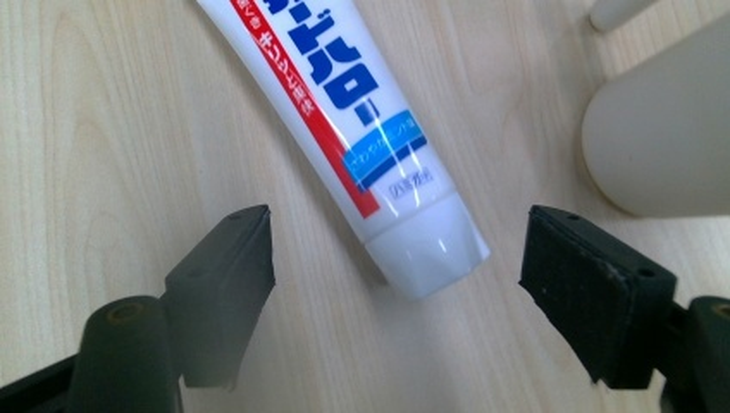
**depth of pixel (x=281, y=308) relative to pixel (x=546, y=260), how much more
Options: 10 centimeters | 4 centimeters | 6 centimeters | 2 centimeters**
6 centimeters

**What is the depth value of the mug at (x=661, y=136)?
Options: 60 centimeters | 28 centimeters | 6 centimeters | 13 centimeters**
13 centimeters

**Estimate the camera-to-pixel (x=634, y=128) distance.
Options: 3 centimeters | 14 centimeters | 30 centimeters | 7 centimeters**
14 centimeters

